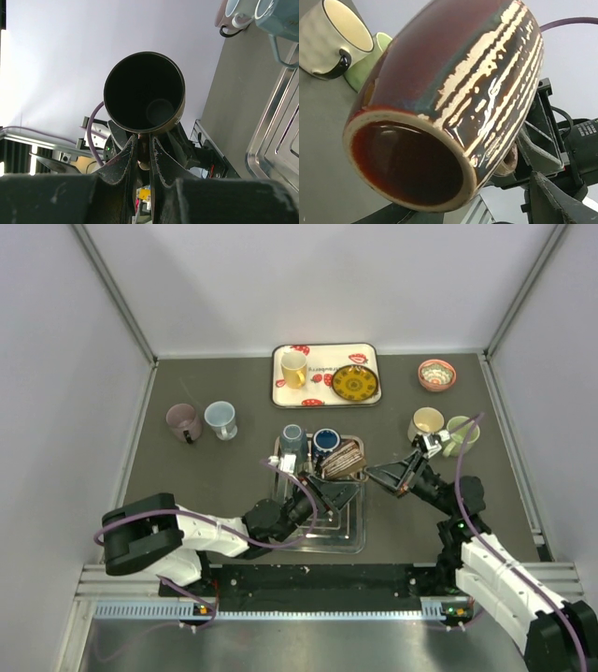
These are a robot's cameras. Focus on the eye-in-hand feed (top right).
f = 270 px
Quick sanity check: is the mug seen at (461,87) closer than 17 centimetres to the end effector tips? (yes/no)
yes
